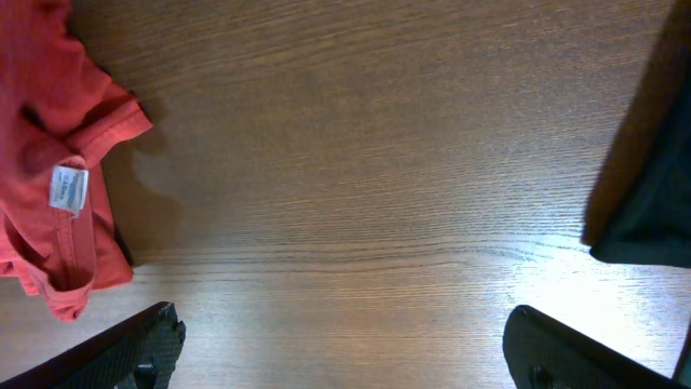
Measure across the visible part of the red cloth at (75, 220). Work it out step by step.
Physical size: about 23.9 cm
Opposite edges: (75, 39), (75, 319)
Size in the image = 319 - 39 = 280 px
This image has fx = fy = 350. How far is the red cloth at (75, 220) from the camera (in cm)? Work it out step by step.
Depth = focal length * physical size / size in the image = 350 * 23.9 / 280 = 29.9 cm
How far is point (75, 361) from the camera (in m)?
0.061
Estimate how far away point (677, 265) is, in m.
0.241
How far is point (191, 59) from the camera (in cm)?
26.2
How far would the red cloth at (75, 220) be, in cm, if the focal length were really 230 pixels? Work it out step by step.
Depth = focal length * physical size / size in the image = 230 * 23.9 / 280 = 19.6 cm
